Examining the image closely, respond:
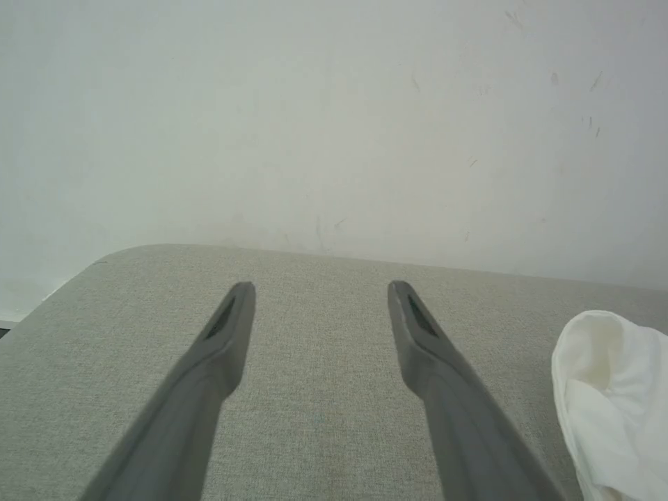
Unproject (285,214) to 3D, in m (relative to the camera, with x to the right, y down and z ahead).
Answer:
(-0.086, -0.063, 0.598)

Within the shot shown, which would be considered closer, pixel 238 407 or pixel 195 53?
pixel 238 407

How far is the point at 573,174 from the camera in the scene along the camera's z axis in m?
0.554

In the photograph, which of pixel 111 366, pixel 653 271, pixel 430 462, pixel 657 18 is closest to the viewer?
pixel 430 462

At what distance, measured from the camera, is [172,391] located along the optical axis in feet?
0.222

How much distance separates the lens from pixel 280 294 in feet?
1.255

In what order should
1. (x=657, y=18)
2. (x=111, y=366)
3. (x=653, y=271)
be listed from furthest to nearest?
(x=653, y=271) > (x=657, y=18) > (x=111, y=366)

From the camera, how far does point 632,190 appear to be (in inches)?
22.21

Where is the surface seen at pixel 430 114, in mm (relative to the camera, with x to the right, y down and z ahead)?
(146, -208, 512)

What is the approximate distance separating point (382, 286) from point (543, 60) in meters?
0.408

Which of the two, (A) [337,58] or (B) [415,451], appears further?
(A) [337,58]

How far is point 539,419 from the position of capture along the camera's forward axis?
25.3cm

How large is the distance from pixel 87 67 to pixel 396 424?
0.611 meters

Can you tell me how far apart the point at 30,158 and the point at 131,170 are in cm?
16.6

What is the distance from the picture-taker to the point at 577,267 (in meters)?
0.638

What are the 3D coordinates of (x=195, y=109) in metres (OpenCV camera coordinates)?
(-0.213, -0.216, 0.511)

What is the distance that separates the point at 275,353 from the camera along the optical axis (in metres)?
0.301

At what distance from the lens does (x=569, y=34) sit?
0.458 m

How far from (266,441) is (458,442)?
0.660 feet

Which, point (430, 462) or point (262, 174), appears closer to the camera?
point (430, 462)

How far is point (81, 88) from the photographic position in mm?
491

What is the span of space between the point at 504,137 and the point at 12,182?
2.689ft

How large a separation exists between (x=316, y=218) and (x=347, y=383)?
36.5 centimetres
